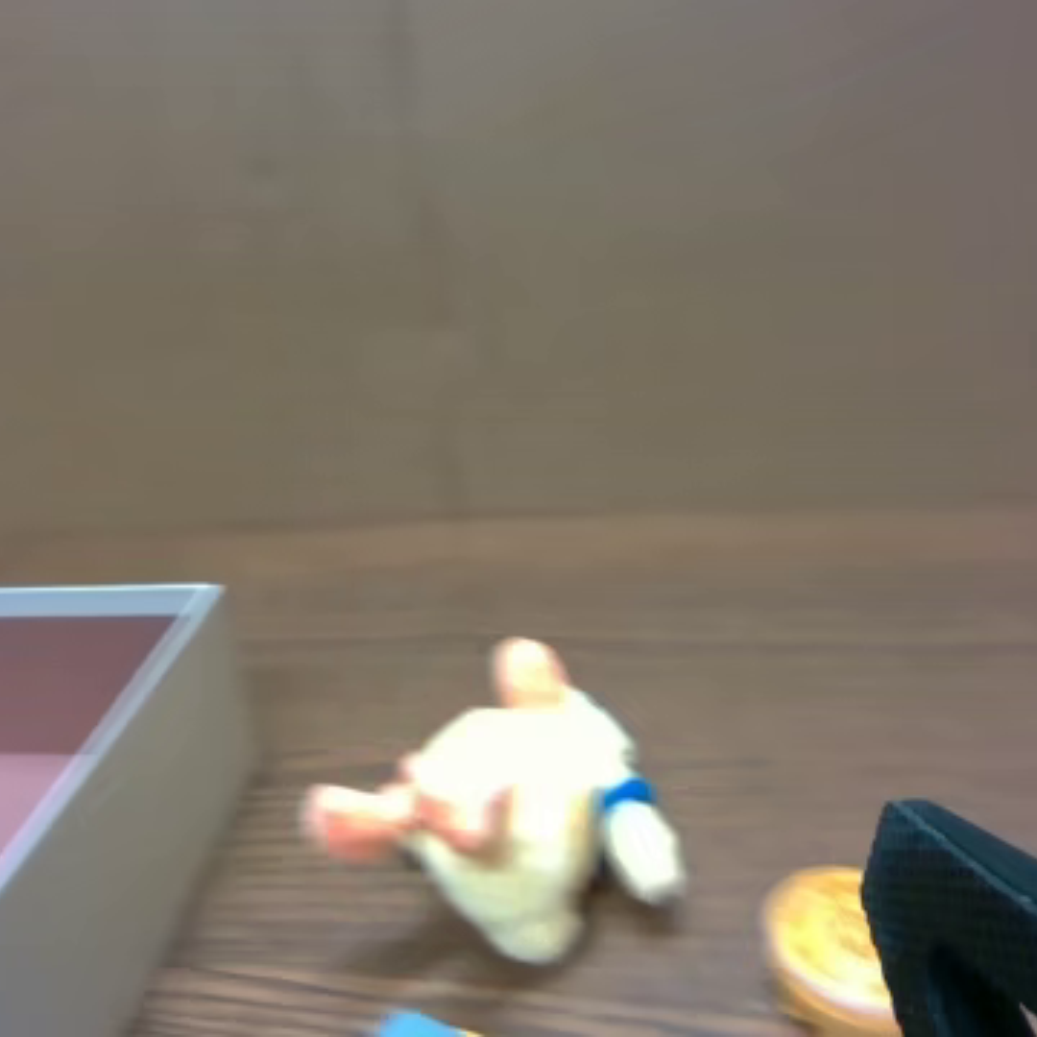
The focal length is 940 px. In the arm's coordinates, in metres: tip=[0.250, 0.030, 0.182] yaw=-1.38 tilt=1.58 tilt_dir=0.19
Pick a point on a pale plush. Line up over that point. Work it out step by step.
Pale plush: at (488, 805)
Where the gripper would land: below the picture
Gap right in the picture: about 0.008 m
Gap up in the picture: about 0.139 m
Picture right, in the arm's axes = (cos(yaw), sin(yaw)) = (cos(-1.38), sin(-1.38)) = (0.190, -0.982)
Picture up, in the arm's axes = (-sin(yaw), cos(yaw)) = (0.982, 0.190)
Move = gap right * picture right + gap up * picture up = 0.008 * (0.190, -0.982) + 0.139 * (0.982, 0.190) = (0.138, 0.019) m
New position = tip + move = (0.250, 0.030) + (0.138, 0.019) = (0.388, 0.049) m
Length of the move = sqrt(0.138^2 + 0.019^2) = 0.139 m
Lined up before the move (within 0.02 m)? 0.139 >= 0.02, so no
